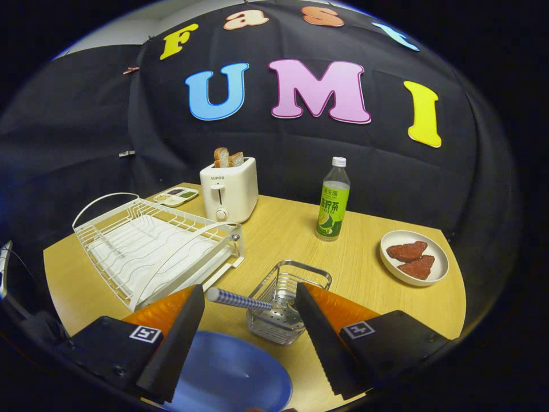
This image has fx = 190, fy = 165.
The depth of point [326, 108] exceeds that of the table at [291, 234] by 9 centimeters.
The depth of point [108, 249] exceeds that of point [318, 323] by 23 centimeters.
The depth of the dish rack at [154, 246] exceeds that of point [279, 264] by 13 centimeters.
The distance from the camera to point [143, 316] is 7 centimeters.
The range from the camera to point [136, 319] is 7 centimeters.
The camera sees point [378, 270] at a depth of 31 centimeters.
